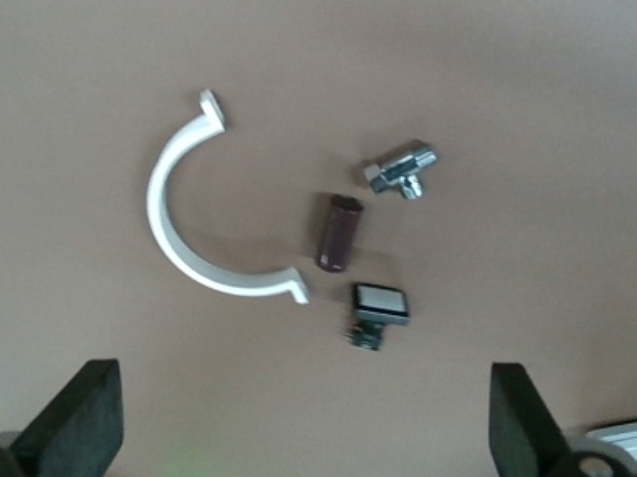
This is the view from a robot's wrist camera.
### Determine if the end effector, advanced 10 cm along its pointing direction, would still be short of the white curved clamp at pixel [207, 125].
yes

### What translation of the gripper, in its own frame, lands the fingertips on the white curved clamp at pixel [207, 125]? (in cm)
You'd move 9.6 cm to the left, 6.1 cm up and 32.8 cm forward.

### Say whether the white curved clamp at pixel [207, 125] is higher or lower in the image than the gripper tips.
In the image, the white curved clamp at pixel [207, 125] appears higher than the gripper tips.

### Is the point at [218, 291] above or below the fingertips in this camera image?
In the camera image, the point at [218, 291] is above the fingertips.

